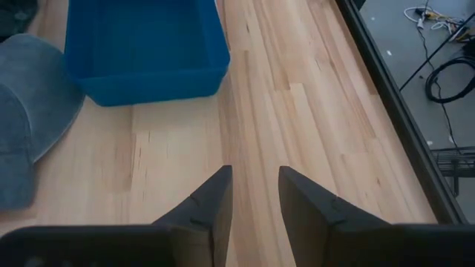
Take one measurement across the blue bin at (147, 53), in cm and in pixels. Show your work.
Actual size ≈ 18.6 cm
Edge pixels: (64, 53), (228, 53)
Size in pixels = 228 - 64 = 164 px
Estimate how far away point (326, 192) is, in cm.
7.9
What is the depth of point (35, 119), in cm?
25.9
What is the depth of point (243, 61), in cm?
38.8
